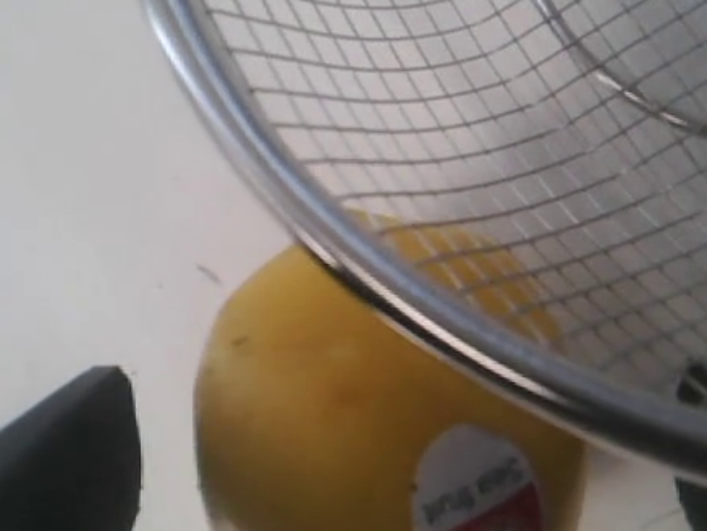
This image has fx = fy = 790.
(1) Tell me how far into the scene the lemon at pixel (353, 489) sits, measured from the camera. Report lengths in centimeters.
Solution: 9.1
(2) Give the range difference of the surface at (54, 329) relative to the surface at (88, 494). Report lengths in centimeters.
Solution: 6.1
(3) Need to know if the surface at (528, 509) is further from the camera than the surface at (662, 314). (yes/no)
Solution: No.
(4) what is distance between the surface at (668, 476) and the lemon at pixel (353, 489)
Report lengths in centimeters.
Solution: 6.9
